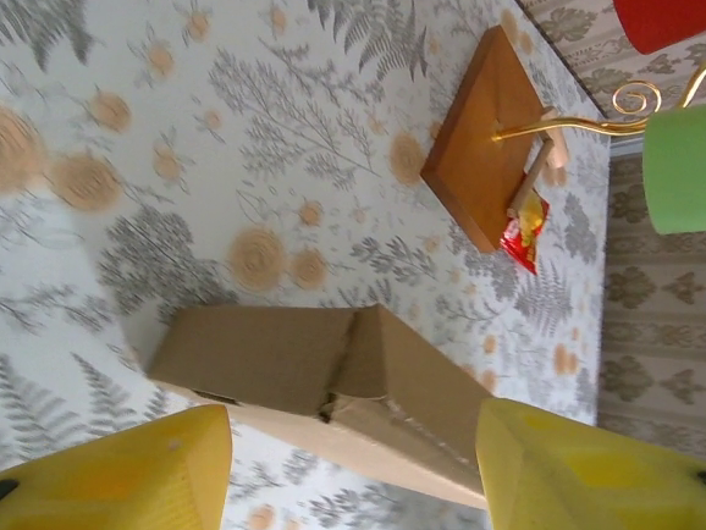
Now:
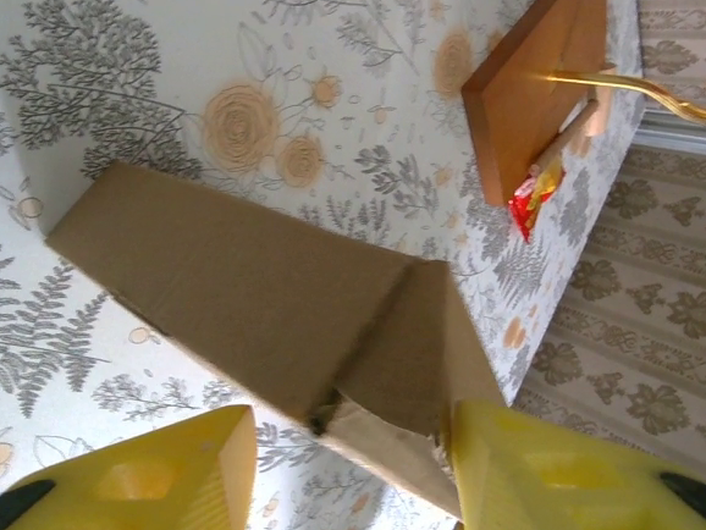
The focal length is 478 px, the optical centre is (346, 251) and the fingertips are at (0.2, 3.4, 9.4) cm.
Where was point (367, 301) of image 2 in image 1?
[338, 335]
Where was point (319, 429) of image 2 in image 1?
[325, 418]
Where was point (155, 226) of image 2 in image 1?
[214, 339]
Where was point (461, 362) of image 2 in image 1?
[402, 356]
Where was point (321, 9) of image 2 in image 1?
[289, 160]
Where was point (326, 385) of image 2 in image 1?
[324, 392]
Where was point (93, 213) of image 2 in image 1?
[173, 346]
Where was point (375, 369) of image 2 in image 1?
[352, 374]
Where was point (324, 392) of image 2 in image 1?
[324, 396]
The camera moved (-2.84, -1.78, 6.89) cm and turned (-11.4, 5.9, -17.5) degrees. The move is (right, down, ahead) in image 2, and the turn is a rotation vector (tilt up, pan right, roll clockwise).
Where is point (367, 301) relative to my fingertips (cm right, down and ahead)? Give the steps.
Match in image 1: (338, 335)
Lens distortion: small
Corrected for the turn = (338, 335) rotated by (11.4, -5.9, 17.5) degrees = (279, 227)
Parallax in x = 279 − 367 = -88 px
Pixels from centre = 279 − 346 = -67 px
Depth = (focal length × move right − pixels from centre × move ahead) ÷ parallax = (478 × (-2.84) − (-67) × 6.89) ÷ (-88) = (-1357.52 − (-461.63)) ÷ (-88) = -895.89 ÷ (-88) = 10.2 cm
Right of the camera = (x − centre x) × depth ÷ focal length = (367 − 346) × 10.2 ÷ 478 = 0.4 cm
Down from the camera = (y − centre y) × depth ÷ focal length = (301 − 251) × 10.2 ÷ 478 = 1.1 cm
Offset = (right, down, depth) − fingertips = (0.4, 1.1, 10.2) − (0.2, 3.4, 9.4) = (0.2, -2.3, 0.8) cm
Between the fingers? no
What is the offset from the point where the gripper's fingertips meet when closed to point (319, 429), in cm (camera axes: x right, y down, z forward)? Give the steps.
Match in image 1: (325, 418)
Lens distortion: small
Corrected for the turn = (325, 418) rotated by (11.4, -5.9, 17.5) degrees = (244, 299)
Parallax in y = 299 − 429 = -130 px
Pixels from centre = 299 − 251 = 48 px
Depth = (focal length × move down − pixels from centre × move ahead) ÷ parallax = (478 × (-1.78) − 48 × 6.89) ÷ (-130) = (-850.84 − 330.72) ÷ (-130) = -1181.56 ÷ (-130) = 9.1 cm
Right of the camera = (x − centre x) × depth ÷ focal length = (319 − 346) × 9.1 ÷ 478 = -0.5 cm
Down from the camera = (y − centre y) × depth ÷ focal length = (429 − 251) × 9.1 ÷ 478 = 3.4 cm
Offset = (right, down, depth) − fingertips = (-0.5, 3.4, 9.1) − (0.2, 3.4, 9.4) = (-0.7, 0.0, -0.3) cm
Between the fingers? yes
